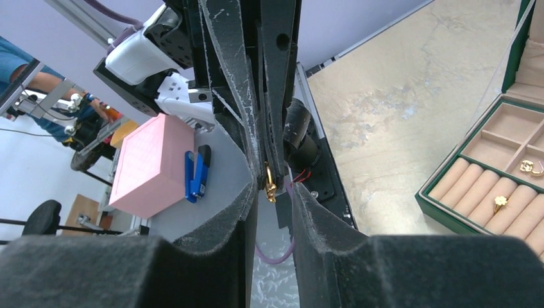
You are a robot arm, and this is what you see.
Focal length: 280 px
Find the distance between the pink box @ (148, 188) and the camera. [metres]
Roughly 0.631 metres.
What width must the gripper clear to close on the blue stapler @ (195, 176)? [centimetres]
Roughly 5.3 centimetres.
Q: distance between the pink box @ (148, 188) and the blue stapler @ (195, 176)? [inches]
Roughly 4.2 inches.
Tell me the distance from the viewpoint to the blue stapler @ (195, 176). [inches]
Roughly 25.8 inches.
